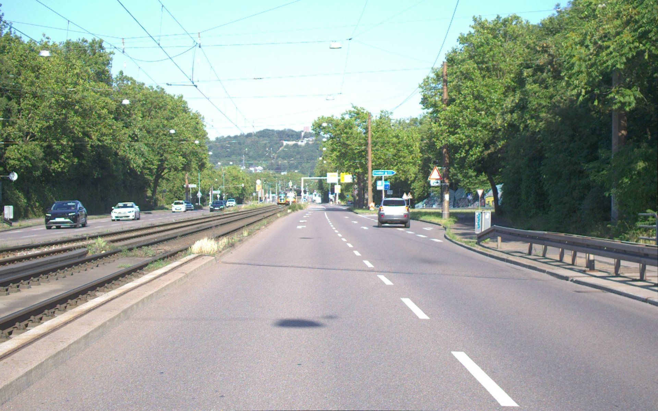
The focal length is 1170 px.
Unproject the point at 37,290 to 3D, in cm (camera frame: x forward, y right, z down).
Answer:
(1868, -461, 141)

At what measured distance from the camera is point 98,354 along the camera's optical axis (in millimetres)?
10744

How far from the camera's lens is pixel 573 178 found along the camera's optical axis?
41.9m

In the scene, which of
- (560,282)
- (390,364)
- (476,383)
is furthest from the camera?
(560,282)

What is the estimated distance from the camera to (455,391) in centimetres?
911

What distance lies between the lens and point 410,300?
17206 mm

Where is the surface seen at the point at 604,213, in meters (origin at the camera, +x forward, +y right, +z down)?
(39.20, 9.26, 0.40)

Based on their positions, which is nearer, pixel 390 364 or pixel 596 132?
pixel 390 364

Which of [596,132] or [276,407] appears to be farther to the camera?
[596,132]

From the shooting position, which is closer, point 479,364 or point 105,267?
point 479,364

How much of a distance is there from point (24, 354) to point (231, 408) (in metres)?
2.38

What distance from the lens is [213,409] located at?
8.17 meters

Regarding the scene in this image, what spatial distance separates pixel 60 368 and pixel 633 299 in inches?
437

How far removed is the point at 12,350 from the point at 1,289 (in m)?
7.55

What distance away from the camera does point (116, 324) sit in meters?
12.3

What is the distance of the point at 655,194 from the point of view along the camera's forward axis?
33.9 m

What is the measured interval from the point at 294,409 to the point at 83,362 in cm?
272

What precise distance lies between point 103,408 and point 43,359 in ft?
4.83

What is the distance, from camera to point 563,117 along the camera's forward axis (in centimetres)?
4336

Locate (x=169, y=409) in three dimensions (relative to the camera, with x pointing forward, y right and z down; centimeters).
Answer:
(820, -110, 144)

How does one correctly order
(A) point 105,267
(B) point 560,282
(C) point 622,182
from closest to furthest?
1. (B) point 560,282
2. (A) point 105,267
3. (C) point 622,182

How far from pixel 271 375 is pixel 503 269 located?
55.2 feet

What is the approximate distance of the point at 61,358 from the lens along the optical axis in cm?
968
